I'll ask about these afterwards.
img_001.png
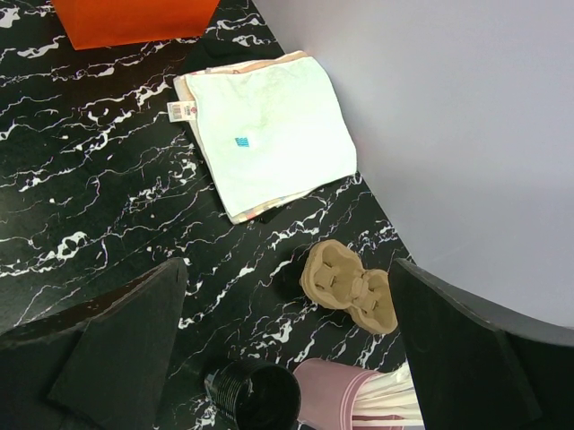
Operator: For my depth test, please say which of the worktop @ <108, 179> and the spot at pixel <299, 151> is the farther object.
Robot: the spot at pixel <299, 151>
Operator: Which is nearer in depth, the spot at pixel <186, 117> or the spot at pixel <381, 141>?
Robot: the spot at pixel <186, 117>
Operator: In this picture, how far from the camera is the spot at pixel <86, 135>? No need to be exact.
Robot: 19 inches
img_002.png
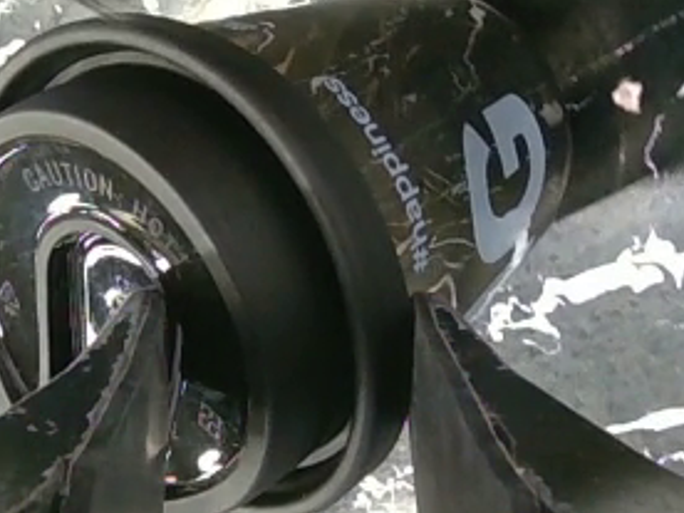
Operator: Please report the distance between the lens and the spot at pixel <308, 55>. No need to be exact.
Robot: 6 inches
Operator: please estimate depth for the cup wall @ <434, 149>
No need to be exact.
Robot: 6 inches
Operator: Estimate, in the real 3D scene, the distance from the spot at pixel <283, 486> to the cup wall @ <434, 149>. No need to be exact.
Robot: 2 inches
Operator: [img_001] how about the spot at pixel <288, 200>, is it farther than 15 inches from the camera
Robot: yep
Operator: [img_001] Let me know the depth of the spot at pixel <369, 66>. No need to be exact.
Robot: 24 inches
